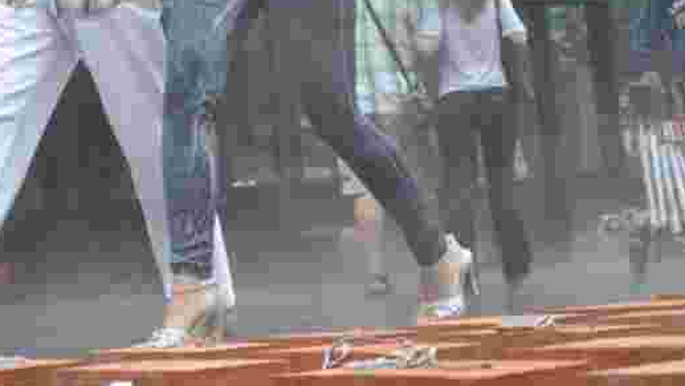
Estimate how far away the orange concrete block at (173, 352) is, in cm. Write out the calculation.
Edges: (89, 355), (268, 350)
Physical size ≈ 27.4 cm
Size in pixels = √((268 - 89)² + (355 - 350)²) = 179 px
Focal length ≈ 1490 px
Distance from the camera = focal length · physical size / size in pixels = 1490 · 27.4 / 179 = 228.1 cm
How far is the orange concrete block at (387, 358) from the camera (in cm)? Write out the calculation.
Edges: (271, 357), (478, 351)
Physical size ≈ 28.3 cm
Size in pixels = √((478 - 271)² + (357 - 351)²) = 207 px
Distance from the camera = focal length · physical size / size in pixels = 1490 · 28.3 / 207 = 203.7 cm
